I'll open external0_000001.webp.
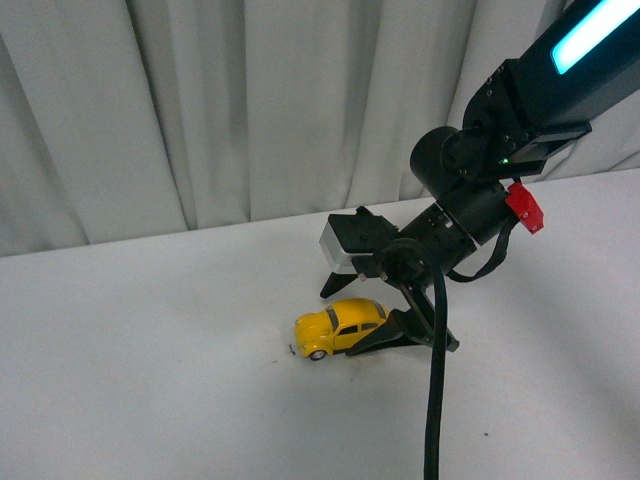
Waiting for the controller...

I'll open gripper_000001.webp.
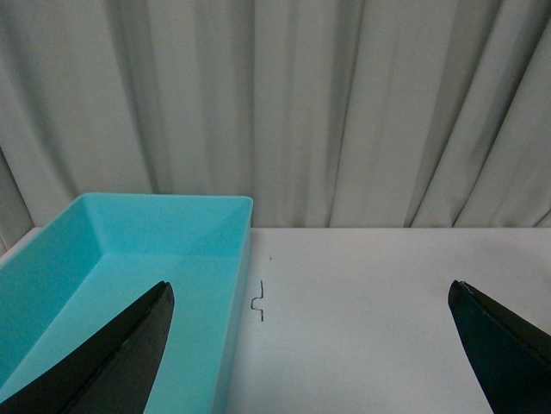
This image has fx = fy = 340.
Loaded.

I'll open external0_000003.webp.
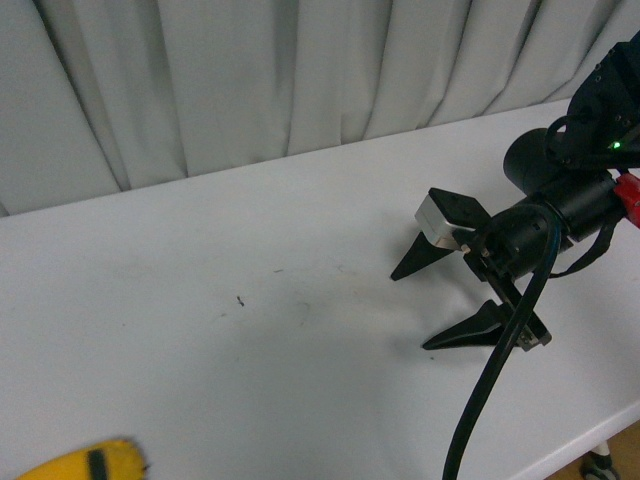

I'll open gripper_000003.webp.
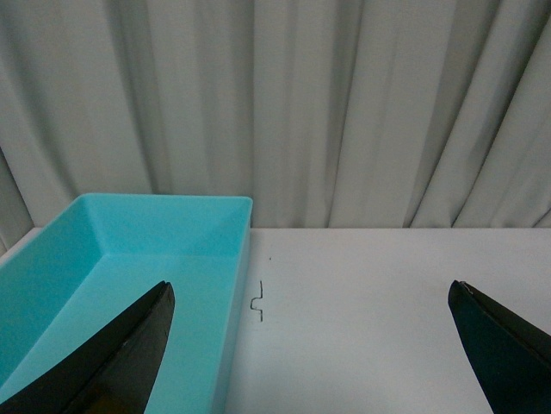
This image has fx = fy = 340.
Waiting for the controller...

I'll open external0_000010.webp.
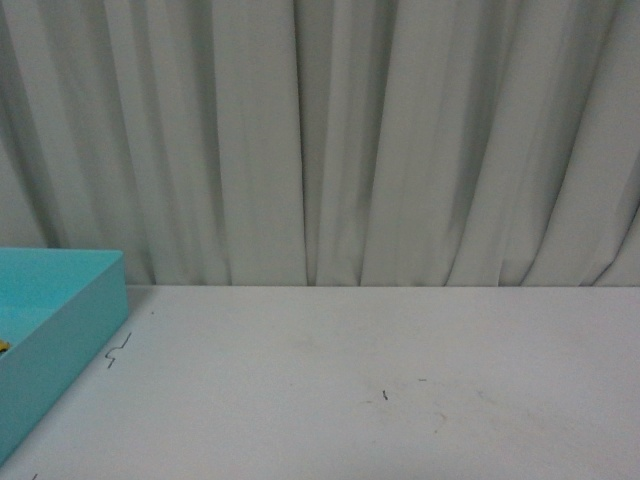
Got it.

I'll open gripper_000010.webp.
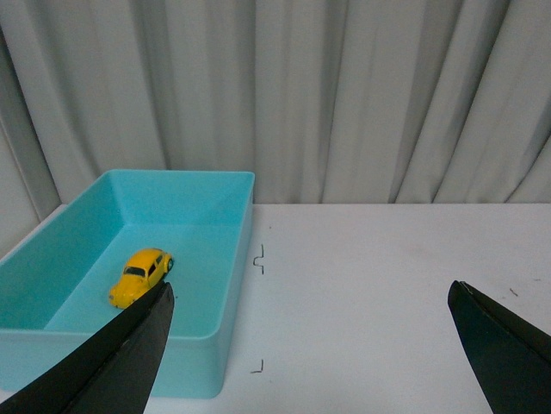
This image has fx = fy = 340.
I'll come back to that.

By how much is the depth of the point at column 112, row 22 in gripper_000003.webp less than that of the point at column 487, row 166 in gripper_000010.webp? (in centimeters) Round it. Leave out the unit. 17
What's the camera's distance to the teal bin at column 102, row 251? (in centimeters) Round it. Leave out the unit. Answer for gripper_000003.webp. 51
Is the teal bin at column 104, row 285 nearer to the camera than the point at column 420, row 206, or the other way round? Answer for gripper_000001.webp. teal bin at column 104, row 285
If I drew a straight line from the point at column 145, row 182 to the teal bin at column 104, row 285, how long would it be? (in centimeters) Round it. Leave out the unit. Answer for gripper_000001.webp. 16
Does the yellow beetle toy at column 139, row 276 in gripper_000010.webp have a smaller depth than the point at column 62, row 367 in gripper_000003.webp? no
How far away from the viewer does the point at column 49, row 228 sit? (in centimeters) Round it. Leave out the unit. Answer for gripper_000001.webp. 41
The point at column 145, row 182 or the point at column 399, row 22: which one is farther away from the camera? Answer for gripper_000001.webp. point at column 145, row 182
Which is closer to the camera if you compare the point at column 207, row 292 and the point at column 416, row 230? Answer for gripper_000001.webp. point at column 207, row 292
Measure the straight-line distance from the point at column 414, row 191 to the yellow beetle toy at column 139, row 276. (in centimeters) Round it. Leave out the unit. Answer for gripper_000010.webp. 47
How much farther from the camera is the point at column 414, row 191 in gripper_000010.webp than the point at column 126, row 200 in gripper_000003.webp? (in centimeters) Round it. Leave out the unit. 13
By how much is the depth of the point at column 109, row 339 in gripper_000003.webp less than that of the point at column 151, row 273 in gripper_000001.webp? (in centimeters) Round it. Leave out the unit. 41
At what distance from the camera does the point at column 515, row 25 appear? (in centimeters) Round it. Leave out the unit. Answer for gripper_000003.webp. 41
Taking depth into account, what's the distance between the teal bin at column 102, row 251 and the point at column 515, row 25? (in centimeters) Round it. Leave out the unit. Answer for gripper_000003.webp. 63
